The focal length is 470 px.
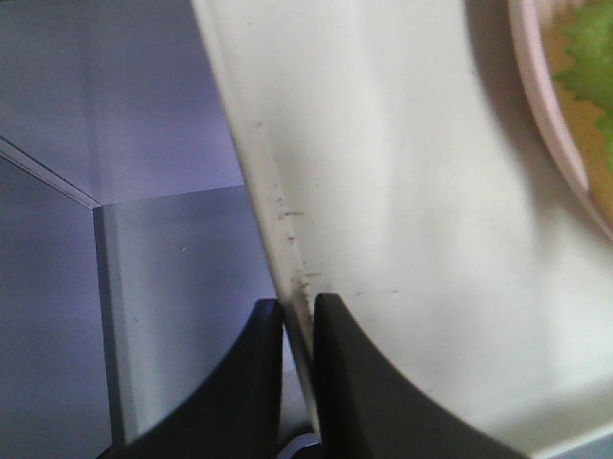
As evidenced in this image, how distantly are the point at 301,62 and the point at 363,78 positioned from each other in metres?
0.02

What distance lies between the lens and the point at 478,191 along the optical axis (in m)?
0.14

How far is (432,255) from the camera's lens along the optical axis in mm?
139

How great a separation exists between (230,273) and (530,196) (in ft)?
2.85

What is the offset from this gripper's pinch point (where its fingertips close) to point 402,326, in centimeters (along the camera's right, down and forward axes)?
(3.1, 0.5, 1.8)

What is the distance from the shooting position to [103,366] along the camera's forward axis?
2.897ft

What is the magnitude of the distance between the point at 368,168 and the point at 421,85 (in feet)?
0.10

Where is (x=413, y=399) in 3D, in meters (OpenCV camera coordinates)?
(0.018, 0.030, 0.073)

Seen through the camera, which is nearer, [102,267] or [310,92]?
[310,92]

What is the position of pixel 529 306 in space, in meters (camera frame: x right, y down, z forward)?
(0.068, 0.029, 0.139)

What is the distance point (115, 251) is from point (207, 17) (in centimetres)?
89.9

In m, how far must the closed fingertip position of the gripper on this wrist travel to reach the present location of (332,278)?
0.02

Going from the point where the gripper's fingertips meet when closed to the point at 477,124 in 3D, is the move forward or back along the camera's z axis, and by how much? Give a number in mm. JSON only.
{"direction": "forward", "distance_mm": 20}

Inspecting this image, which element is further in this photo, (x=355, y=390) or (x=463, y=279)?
(x=463, y=279)

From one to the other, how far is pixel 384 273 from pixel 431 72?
0.199 feet

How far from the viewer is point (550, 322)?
139 millimetres

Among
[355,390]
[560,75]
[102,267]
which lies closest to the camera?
[355,390]

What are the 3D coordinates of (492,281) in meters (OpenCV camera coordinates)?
(0.058, 0.022, 0.139)

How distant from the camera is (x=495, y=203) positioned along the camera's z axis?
0.458 ft

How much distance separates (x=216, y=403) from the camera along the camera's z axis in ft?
0.23

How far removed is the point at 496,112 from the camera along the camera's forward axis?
0.460 feet

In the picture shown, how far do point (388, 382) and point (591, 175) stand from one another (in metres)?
0.09

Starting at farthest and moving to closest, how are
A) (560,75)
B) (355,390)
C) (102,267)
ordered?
(102,267) > (560,75) > (355,390)

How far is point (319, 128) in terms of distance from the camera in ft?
0.45

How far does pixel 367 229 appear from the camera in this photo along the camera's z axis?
139mm

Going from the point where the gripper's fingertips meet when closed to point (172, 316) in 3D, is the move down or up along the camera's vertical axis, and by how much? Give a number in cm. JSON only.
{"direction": "down", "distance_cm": 19.2}

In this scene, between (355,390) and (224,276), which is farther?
(224,276)
